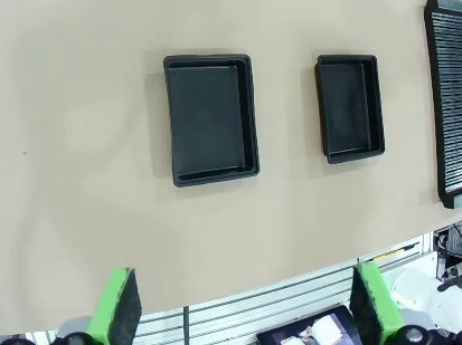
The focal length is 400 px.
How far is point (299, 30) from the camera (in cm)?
68.2
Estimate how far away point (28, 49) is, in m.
0.50
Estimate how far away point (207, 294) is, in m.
0.64
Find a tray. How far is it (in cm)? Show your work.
Position in the image: (211, 106)
Endpoints: (206, 56), (216, 181)
Size in the image = sqrt((216 - 206)^2 + (181 - 56)^2) = 125 px
Real size ≈ 18.8 cm
Depth = focal length * real size / size in the image = 400 * 18.8 / 125 = 60.2 cm
